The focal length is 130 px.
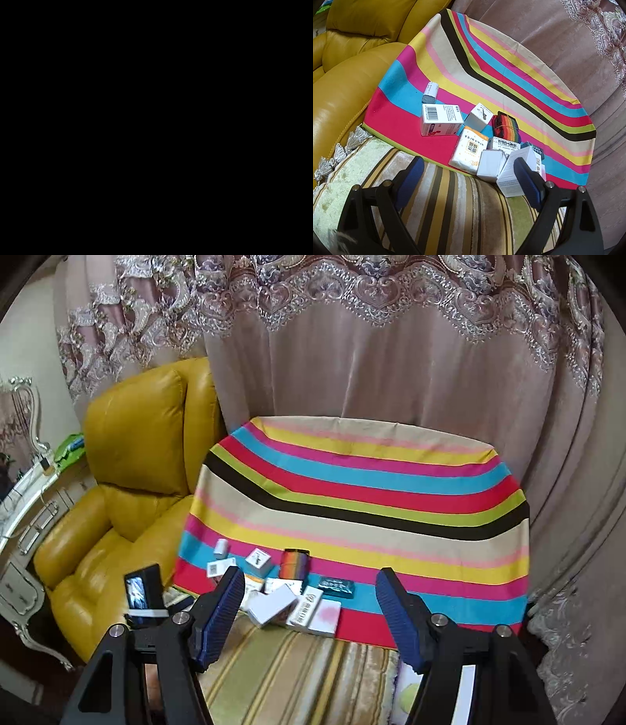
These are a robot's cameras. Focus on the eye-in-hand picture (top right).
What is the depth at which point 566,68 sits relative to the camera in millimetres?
507

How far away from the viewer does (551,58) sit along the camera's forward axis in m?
0.504

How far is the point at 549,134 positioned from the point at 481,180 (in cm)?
37.8

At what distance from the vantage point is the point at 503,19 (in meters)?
0.420

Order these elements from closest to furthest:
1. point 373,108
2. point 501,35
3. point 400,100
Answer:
point 373,108, point 400,100, point 501,35

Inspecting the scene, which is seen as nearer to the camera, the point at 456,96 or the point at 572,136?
the point at 456,96

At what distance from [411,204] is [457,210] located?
0.163 ft

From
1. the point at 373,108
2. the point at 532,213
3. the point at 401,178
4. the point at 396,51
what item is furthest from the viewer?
the point at 396,51

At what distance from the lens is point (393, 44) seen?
0.283 meters

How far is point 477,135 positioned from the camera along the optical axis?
8.99 inches

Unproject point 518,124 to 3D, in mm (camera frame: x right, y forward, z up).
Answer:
(146, 357, 9)

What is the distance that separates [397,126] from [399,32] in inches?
13.82

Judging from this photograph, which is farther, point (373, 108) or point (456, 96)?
point (456, 96)

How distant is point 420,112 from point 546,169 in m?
0.363

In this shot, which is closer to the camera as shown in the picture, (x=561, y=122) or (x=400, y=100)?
(x=400, y=100)

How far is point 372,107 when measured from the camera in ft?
0.591

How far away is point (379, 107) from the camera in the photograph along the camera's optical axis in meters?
0.193

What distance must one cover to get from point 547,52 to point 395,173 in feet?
2.482

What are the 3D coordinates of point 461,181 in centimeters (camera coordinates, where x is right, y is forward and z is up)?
(-1.1, 16.3, -7.4)

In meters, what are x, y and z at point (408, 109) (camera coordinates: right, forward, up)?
(-0.118, 0.226, 0.034)

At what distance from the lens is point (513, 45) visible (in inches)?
19.57

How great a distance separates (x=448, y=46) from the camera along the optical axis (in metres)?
0.304

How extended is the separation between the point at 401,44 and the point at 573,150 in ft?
2.793
